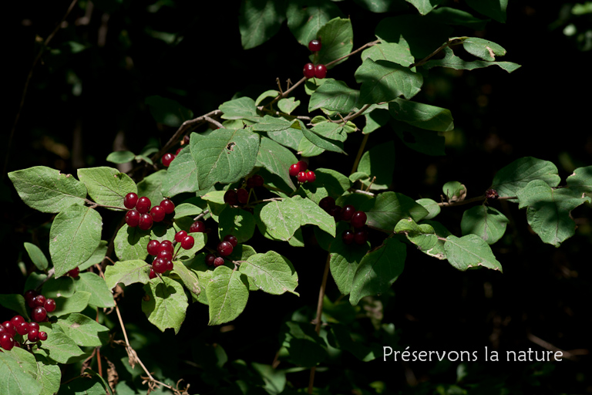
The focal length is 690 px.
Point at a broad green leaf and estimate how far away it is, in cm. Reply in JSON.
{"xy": [48, 189], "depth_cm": 39.8}
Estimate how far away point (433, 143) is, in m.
0.47
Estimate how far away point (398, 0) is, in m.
0.49
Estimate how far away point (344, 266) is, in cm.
42.0
